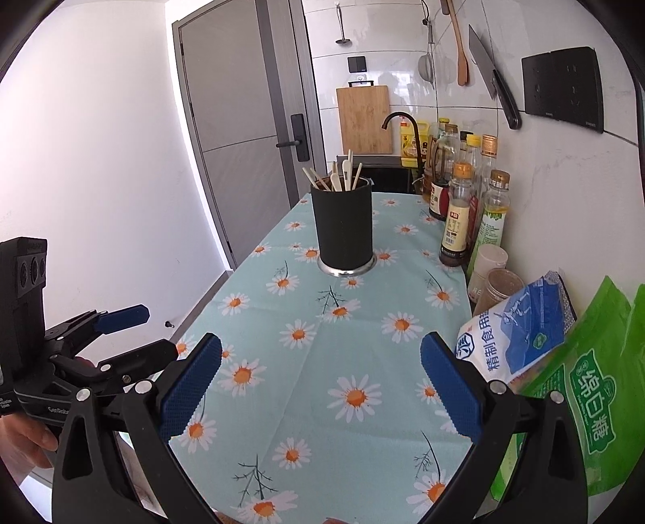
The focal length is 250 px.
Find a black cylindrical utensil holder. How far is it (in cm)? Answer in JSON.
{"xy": [341, 213], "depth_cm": 39.6}
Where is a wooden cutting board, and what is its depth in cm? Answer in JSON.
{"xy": [363, 108], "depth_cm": 101.2}
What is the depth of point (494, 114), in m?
0.323
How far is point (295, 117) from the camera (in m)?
1.154
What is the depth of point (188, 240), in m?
1.595
